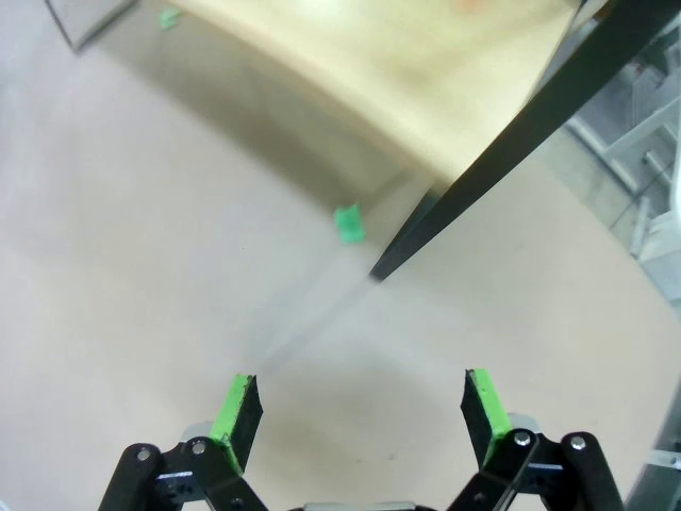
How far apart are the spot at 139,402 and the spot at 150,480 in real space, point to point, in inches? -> Approx. 8.5 inches
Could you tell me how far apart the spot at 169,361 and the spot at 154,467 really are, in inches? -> Approx. 8.1 inches
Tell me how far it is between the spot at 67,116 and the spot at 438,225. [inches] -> Approx. 14.1 inches
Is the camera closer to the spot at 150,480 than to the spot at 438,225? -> Yes
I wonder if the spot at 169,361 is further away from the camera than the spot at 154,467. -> Yes
